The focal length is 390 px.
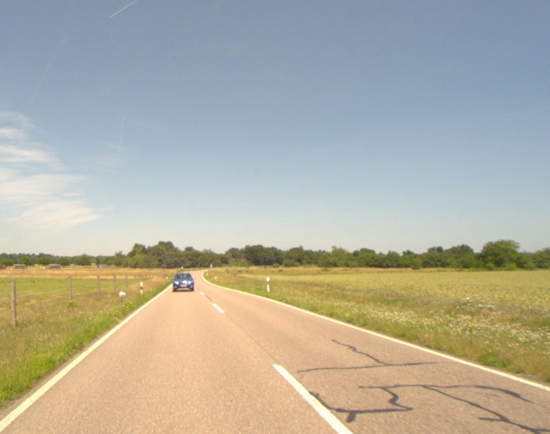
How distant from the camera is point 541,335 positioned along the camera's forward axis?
1104cm

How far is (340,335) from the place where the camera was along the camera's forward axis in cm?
1000

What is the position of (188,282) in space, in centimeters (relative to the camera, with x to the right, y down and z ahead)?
(-749, 557, 3189)

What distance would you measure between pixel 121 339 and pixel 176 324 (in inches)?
115

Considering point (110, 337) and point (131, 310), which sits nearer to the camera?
point (110, 337)

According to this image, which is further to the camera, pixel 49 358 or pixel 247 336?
pixel 247 336

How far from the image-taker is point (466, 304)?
16.8 meters

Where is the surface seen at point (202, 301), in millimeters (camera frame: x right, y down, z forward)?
(-3964, 4531, 20253)

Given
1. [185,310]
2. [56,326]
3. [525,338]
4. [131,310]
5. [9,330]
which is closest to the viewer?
[9,330]

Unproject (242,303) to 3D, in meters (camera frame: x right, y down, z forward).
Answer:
(-1.68, 4.19, 18.60)

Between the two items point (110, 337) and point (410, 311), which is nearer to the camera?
point (110, 337)

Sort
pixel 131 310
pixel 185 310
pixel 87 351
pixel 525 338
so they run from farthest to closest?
pixel 185 310
pixel 131 310
pixel 525 338
pixel 87 351

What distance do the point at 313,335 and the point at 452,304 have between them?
898cm

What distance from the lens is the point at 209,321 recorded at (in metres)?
11.8

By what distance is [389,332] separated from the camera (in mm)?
9949

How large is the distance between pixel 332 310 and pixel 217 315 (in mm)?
3989

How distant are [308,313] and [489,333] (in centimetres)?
598

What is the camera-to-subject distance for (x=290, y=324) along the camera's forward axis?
1181 centimetres

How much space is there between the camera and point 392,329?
10.2 metres

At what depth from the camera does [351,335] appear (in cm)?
1018

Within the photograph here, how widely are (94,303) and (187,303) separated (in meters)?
4.65

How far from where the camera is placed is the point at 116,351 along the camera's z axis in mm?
7290

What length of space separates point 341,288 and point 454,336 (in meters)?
21.4
